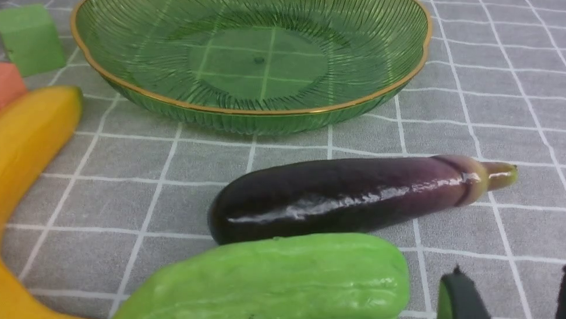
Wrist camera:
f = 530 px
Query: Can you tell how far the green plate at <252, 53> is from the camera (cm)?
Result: 41.9 cm.
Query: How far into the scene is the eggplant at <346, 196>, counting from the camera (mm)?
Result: 252 mm.
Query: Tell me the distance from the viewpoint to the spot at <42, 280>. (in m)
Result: 0.252 m.
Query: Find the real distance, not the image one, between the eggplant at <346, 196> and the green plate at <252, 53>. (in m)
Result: 0.202 m.
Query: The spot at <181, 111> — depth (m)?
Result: 0.307 m.
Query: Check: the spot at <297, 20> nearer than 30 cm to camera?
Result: Nope.
